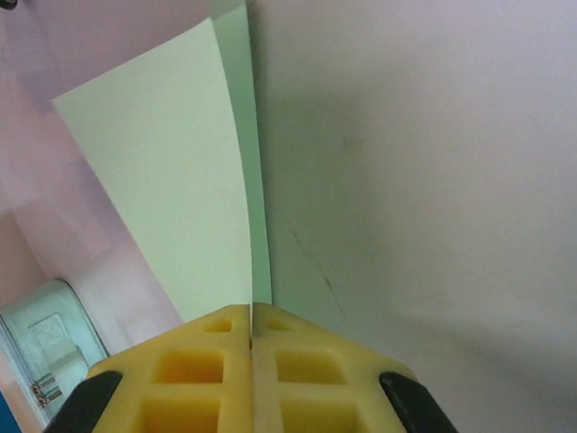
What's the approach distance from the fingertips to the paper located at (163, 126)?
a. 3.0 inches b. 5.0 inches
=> a
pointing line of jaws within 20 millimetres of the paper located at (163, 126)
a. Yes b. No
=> b
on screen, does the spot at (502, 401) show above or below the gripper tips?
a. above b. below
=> b
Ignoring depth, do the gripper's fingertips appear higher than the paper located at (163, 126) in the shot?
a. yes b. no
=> b
